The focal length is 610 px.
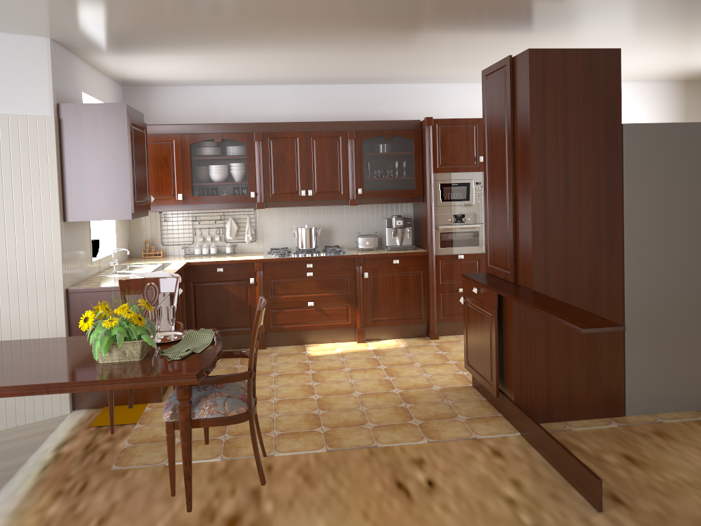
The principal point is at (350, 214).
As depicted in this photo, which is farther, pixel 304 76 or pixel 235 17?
pixel 304 76

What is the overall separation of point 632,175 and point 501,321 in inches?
45.7

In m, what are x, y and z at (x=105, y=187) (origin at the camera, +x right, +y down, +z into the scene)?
(-1.64, -0.18, 4.04)

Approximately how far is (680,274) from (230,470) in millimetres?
2823

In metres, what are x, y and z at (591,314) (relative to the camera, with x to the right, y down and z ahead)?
(1.13, 0.47, 2.85)

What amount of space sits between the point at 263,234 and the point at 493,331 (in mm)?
2934

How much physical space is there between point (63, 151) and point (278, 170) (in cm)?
196

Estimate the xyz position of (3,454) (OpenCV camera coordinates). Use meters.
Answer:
(-1.95, 1.35, 3.40)

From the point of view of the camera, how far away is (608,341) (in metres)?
3.60

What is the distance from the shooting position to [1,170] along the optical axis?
372 centimetres

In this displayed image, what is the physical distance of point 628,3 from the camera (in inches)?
139

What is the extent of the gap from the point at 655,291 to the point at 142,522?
3.04 m

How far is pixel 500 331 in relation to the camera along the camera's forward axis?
3.72 m

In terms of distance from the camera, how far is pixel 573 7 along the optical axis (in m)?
3.56

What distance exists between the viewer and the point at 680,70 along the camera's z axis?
19.1ft

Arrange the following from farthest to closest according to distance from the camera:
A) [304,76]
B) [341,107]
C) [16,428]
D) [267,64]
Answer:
[341,107] > [304,76] > [267,64] > [16,428]

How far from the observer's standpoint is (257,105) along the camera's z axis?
5919 millimetres

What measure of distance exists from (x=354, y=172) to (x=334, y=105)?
2.77 ft

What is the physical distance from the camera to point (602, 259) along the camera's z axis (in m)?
3.57

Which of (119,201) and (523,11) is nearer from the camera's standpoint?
(523,11)

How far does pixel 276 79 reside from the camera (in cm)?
561

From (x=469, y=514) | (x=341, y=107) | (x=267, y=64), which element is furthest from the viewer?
(x=341, y=107)

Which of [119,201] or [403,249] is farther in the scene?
[403,249]
